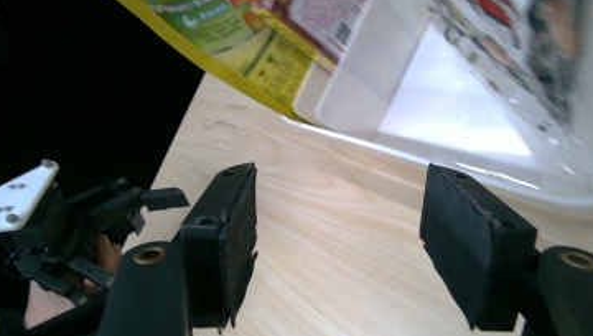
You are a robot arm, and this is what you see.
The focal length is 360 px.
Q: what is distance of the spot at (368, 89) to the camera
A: It's roughly 0.255 m from the lens.
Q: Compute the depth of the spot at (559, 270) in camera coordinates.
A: Somewhere near 0.061 m.
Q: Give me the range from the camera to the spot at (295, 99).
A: Approximately 0.250 m.
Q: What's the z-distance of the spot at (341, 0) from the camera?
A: 0.226 m.
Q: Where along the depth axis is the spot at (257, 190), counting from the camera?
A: It's about 0.358 m away.
